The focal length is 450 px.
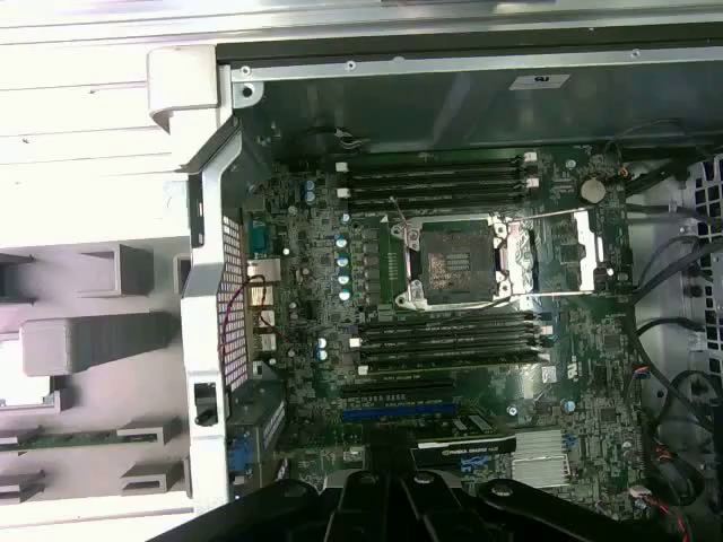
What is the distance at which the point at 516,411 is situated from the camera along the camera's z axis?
35.7 cm

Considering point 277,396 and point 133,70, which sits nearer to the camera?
point 277,396

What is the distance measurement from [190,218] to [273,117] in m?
0.088

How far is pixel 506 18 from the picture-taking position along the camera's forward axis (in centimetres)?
39.1

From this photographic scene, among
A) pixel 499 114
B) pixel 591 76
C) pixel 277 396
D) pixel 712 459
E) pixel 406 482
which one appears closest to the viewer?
pixel 406 482

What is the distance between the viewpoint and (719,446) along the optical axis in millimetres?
312

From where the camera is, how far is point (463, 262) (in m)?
0.358

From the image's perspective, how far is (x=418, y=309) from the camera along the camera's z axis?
0.357m

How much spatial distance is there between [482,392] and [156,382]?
265 mm

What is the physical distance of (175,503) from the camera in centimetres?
36.1

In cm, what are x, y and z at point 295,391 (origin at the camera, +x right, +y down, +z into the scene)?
(-5.1, 9.0, 35.4)

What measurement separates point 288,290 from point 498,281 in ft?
0.550

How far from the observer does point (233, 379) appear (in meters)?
0.281

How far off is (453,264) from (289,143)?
156mm

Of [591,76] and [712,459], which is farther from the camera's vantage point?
[712,459]

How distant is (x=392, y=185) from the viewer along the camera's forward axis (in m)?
0.361

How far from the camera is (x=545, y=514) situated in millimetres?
102

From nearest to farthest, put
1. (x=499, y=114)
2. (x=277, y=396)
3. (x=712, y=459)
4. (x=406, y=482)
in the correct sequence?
(x=406, y=482) < (x=499, y=114) < (x=277, y=396) < (x=712, y=459)

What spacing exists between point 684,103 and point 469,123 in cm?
13.5

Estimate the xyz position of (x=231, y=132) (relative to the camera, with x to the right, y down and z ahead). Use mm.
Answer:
(-64, -72, 222)

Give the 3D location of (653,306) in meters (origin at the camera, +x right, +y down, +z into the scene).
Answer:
(0.249, 0.025, 0.375)

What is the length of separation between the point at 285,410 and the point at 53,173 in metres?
0.280
